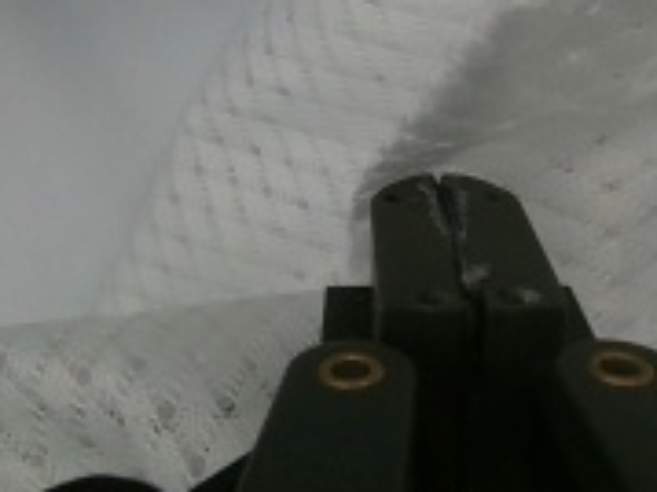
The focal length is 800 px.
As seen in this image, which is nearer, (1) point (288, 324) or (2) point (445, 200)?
(2) point (445, 200)

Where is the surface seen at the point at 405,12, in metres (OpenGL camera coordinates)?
(0.016, 0.047, -0.160)

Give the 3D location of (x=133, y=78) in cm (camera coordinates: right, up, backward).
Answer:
(-4.5, 3.9, -18.8)

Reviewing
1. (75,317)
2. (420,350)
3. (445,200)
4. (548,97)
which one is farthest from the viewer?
(75,317)

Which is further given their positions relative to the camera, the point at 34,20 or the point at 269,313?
the point at 34,20

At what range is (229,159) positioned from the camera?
163mm

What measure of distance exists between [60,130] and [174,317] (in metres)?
0.072

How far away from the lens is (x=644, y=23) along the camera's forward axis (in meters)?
0.131

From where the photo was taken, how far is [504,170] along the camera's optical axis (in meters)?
0.129

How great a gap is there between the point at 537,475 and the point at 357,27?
0.357ft

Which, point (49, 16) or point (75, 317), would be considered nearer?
point (75, 317)

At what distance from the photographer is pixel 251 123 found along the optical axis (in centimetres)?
16.5

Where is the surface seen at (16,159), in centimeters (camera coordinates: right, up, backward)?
(-7.4, 2.1, -19.5)

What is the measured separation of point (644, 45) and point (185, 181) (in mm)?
92

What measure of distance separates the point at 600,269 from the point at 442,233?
0.033m

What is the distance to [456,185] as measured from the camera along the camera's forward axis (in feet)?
0.343

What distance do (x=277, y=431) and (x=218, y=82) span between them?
0.118 metres

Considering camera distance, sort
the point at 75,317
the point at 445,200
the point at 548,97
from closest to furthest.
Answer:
the point at 445,200 < the point at 548,97 < the point at 75,317

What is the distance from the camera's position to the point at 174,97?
18.0cm

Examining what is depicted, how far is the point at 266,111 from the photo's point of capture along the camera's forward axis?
164 mm

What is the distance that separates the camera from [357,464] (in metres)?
0.061

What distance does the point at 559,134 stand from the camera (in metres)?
0.128

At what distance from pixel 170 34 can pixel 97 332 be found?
0.077 metres
